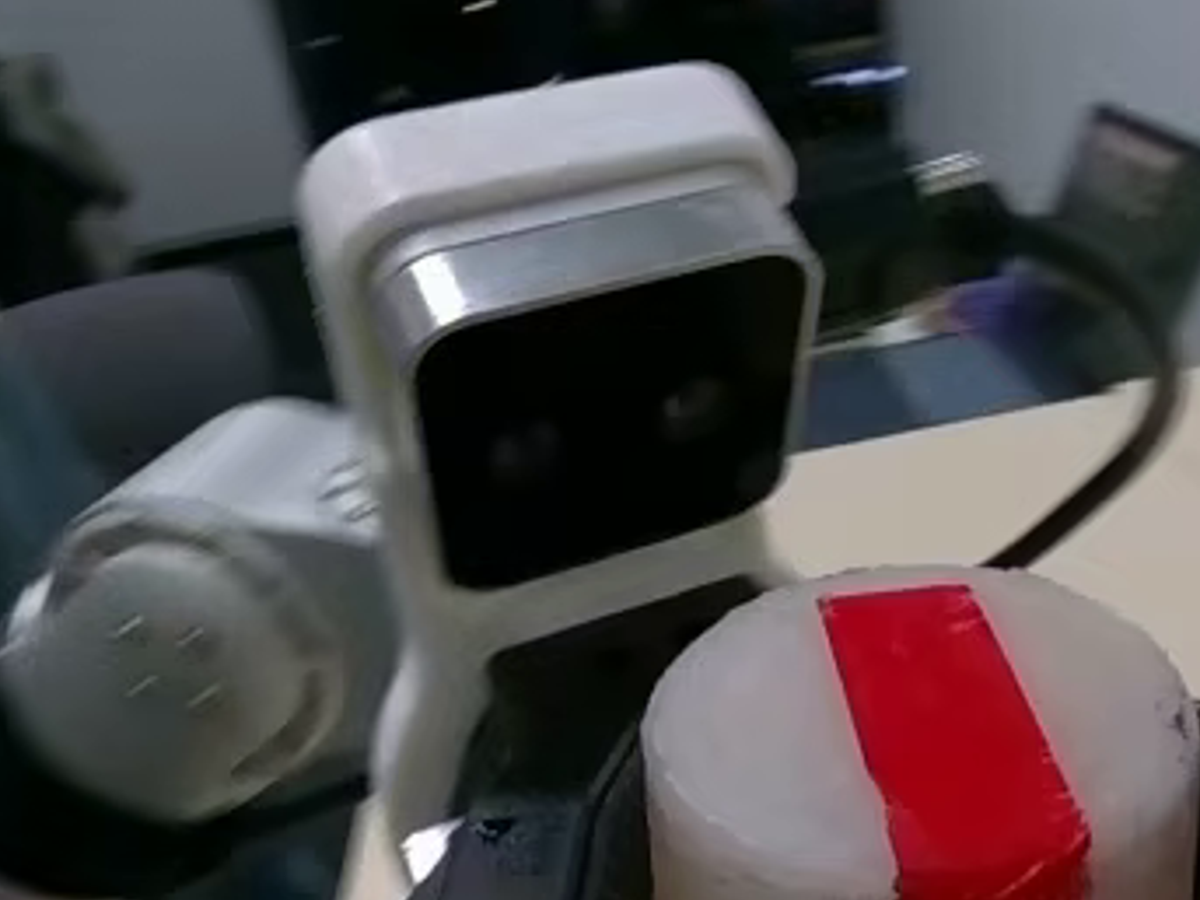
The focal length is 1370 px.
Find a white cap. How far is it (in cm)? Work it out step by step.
Location: (925, 842)
Endpoints: (655, 854), (1191, 854)
Size in the image = 1191 - 655 = 536 px
Real size ≈ 3.4 cm
Distance = focal length · real size / size in the image = 1370 · 3.4 / 536 = 8.7 cm
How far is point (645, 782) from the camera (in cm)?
9.0
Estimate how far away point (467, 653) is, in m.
0.156
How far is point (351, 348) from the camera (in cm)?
12.5
